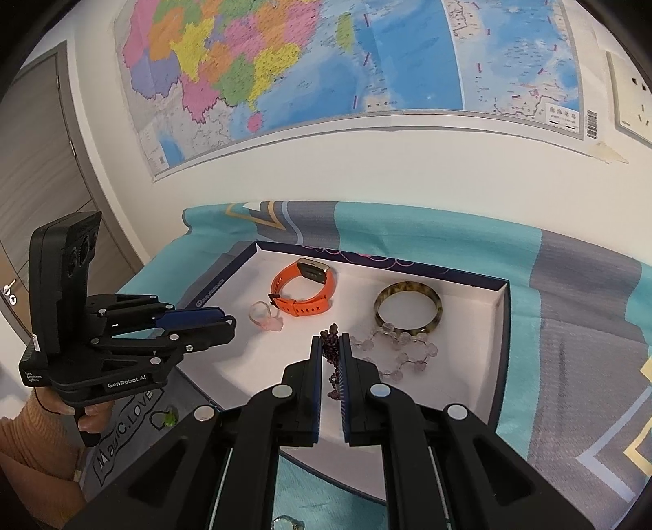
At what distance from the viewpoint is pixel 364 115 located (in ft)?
0.754

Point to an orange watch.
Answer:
(306, 292)

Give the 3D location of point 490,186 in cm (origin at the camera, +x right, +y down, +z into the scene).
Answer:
(17.0, -10.0, 20.8)

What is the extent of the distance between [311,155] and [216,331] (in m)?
0.248

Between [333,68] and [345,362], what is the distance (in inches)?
11.34

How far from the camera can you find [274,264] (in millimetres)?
311

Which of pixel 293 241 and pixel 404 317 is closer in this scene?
pixel 404 317

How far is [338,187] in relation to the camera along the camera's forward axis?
312mm

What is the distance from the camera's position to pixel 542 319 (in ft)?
0.532

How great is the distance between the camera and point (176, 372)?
22.1cm

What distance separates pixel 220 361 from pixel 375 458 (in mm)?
167

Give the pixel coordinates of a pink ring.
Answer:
(265,317)

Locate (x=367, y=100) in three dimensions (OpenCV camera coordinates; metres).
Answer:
(0.042, -0.194, 0.216)

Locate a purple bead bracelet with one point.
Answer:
(331, 347)

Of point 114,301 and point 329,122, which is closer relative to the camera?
point 114,301

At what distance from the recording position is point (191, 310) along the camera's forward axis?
18.4cm

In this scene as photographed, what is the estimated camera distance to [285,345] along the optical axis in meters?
0.219

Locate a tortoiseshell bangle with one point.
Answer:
[408, 308]

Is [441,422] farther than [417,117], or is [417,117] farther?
[417,117]

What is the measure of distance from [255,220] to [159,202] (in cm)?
50.0

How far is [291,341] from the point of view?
0.222 m

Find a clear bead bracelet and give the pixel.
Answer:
(402, 356)
